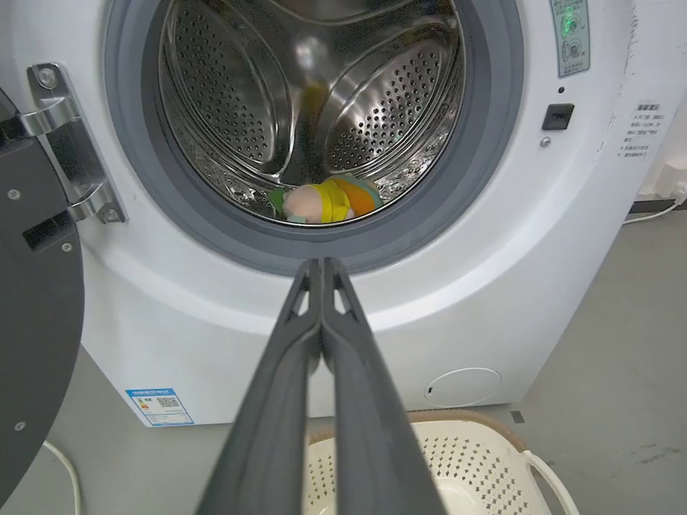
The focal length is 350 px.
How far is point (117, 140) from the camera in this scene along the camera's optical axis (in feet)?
0.94

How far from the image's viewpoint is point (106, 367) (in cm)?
44.5

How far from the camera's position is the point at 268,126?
0.65 meters

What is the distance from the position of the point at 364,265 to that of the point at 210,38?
484 millimetres

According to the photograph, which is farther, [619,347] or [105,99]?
[619,347]

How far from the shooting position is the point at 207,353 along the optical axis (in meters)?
0.44

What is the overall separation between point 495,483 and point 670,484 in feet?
0.95

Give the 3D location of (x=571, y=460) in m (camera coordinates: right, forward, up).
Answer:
(0.346, 0.537, -0.310)

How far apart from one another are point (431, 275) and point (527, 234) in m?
0.11

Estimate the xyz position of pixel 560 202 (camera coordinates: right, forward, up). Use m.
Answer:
(0.211, 0.344, 0.054)

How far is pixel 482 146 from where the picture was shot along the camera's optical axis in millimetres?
316

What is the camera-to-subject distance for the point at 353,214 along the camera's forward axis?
1.732ft

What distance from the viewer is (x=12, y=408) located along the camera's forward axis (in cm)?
26.5

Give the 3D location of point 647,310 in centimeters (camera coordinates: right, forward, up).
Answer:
(65.7, 76.0, -11.4)

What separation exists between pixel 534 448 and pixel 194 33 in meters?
0.87

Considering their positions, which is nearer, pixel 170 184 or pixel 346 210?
pixel 170 184

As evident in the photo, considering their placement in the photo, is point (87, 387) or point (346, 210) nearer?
point (346, 210)

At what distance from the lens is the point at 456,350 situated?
1.550 ft

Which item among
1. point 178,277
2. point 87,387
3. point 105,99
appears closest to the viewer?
point 105,99

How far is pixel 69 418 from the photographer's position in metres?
0.59

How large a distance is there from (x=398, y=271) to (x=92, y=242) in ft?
1.05

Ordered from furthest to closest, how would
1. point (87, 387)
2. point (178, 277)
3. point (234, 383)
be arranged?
point (87, 387) → point (234, 383) → point (178, 277)

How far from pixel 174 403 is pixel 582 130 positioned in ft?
1.98
